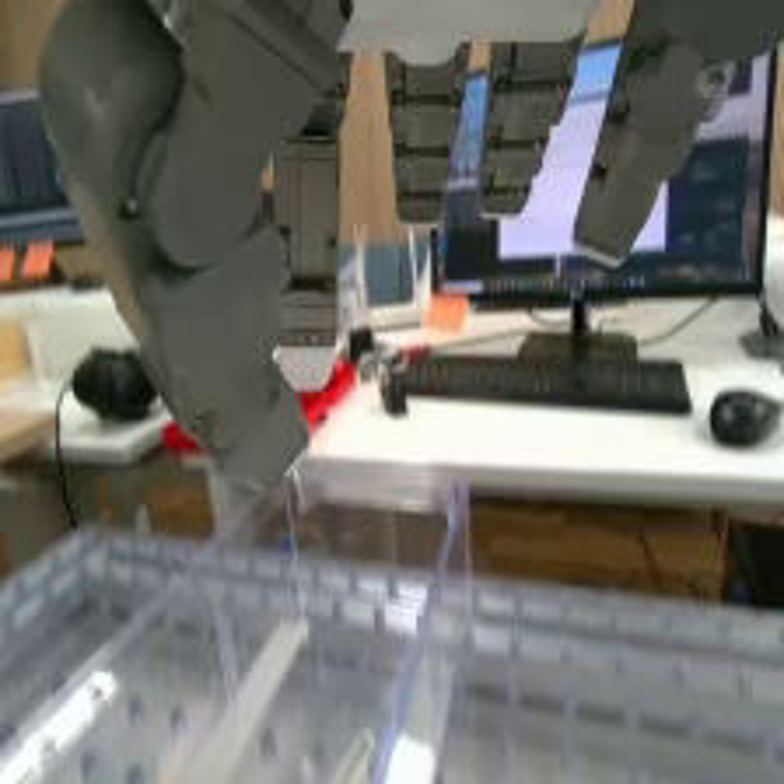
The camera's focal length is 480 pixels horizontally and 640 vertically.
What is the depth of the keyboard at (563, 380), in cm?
72.4
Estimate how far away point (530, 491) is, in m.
0.555
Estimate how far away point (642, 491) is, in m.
0.510
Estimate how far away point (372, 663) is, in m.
0.231
